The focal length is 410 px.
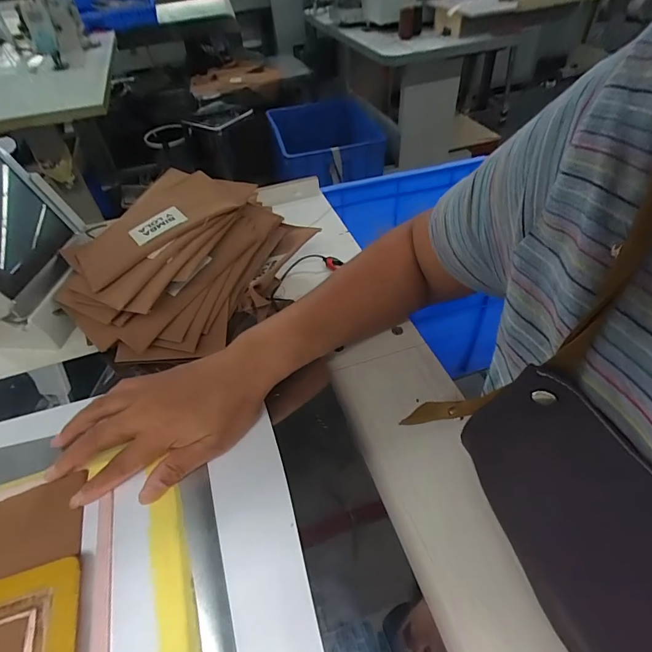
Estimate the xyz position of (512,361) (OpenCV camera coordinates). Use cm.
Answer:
(11.7, 2.2, 25.5)

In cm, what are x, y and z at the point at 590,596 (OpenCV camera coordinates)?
(15.0, 15.3, 23.0)

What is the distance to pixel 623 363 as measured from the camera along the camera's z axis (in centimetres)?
19.2

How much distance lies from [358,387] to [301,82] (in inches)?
104.26

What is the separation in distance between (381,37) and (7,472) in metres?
2.29

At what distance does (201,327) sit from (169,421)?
12.5 cm

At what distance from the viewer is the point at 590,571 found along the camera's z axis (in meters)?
0.23

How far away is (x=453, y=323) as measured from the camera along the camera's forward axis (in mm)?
592

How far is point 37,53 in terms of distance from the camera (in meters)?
1.68

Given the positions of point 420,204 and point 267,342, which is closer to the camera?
point 267,342

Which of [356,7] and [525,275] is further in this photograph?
[356,7]

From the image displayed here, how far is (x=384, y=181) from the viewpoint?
77.1 cm

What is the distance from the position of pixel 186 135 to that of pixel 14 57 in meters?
0.82

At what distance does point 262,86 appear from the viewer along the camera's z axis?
2.28 metres

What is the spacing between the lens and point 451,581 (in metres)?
0.28

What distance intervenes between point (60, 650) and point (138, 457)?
11.5 centimetres

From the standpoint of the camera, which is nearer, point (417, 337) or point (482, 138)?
point (417, 337)

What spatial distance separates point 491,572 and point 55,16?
2.49 metres

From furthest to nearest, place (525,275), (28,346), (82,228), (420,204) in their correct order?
1. (420,204)
2. (82,228)
3. (28,346)
4. (525,275)

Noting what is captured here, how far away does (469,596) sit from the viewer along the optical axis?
274mm

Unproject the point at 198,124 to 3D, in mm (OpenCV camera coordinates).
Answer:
(-654, -1033, 2083)

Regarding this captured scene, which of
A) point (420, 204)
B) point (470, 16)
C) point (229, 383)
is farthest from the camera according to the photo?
point (470, 16)

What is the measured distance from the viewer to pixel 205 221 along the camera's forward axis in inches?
17.25
